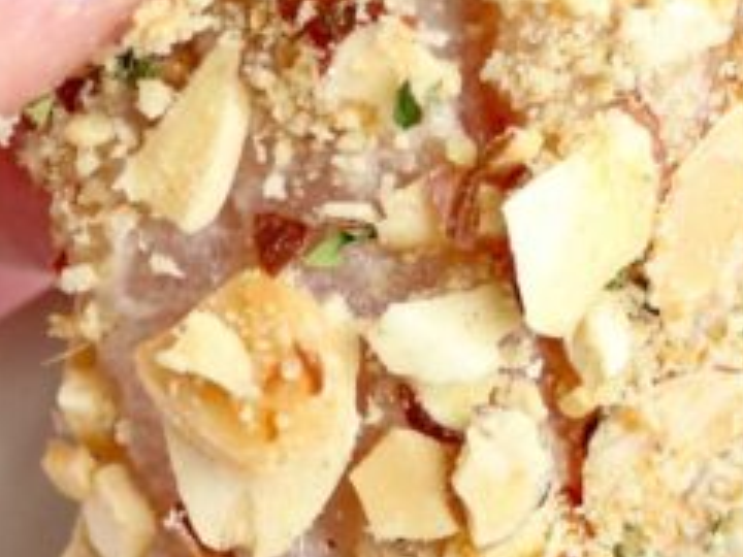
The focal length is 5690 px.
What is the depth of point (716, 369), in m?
0.290
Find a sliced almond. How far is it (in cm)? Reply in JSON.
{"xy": [258, 410], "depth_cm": 28.5}
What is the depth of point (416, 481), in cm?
28.6
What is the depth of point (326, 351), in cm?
28.4
